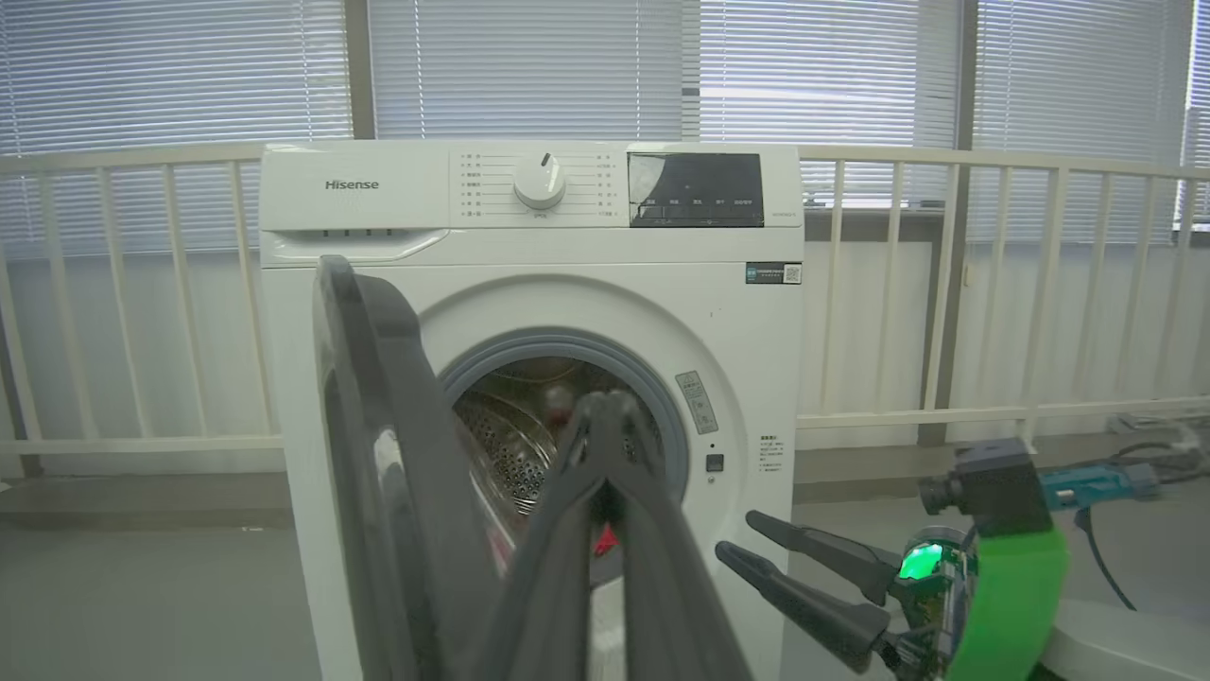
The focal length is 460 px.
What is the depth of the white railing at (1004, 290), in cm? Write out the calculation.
Real span ≈ 82.9 cm
Edge pixels: (1003, 420), (1006, 153)
Span in the image = sqrt((1006 - 1003)^2 + (420 - 153)^2) = 267 px
Distance from the camera = focal length * real span / span in the image = 460 * 82.9 / 267 = 142.8 cm
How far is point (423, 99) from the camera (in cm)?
121.5
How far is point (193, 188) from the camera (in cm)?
103.7
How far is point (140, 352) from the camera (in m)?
1.147
